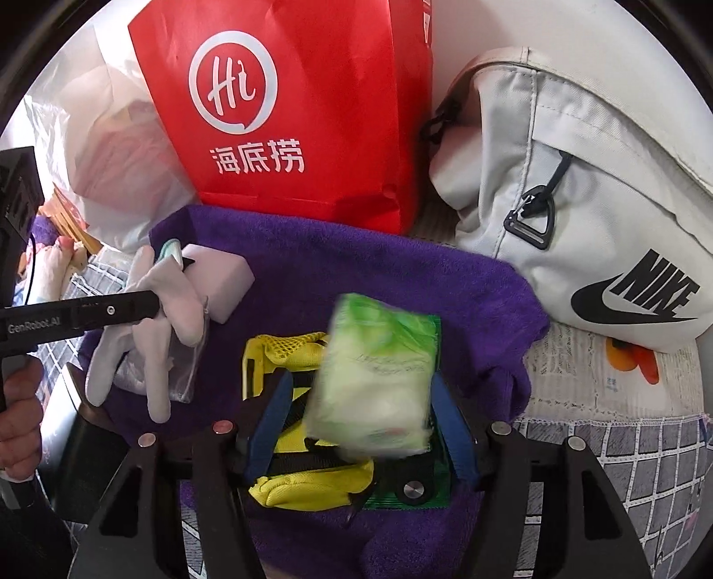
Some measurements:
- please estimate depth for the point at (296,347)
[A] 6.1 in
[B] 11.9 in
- [A]
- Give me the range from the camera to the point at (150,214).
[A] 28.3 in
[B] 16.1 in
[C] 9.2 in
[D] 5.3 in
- [C]
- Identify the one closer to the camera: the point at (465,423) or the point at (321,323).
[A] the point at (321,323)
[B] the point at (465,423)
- [B]
